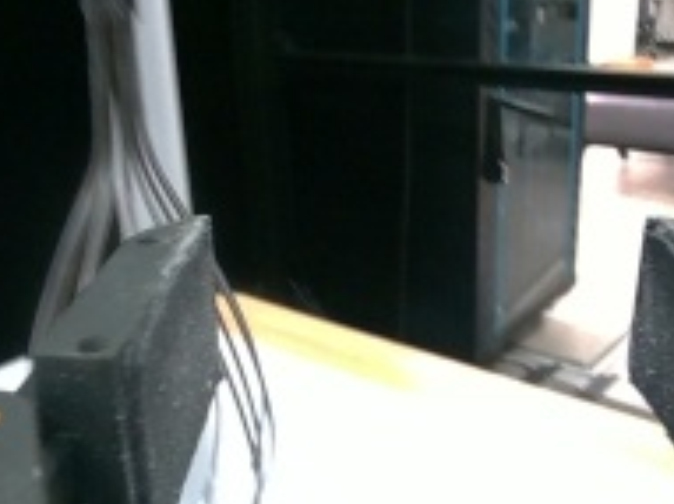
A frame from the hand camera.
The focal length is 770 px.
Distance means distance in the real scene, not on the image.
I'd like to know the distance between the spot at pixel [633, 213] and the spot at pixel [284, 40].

roughly 198 cm

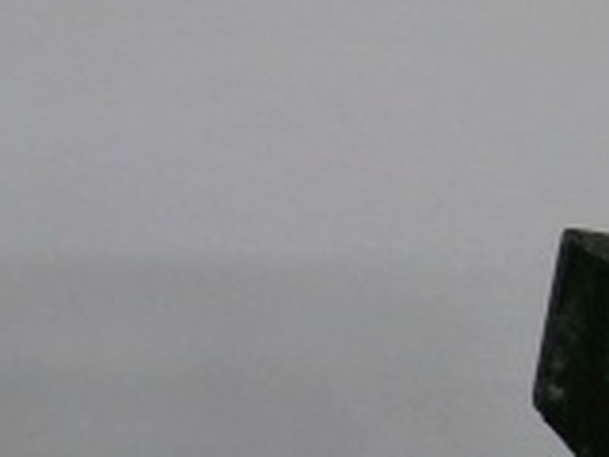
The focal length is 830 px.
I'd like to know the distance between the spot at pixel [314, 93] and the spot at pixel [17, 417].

roughly 10 cm

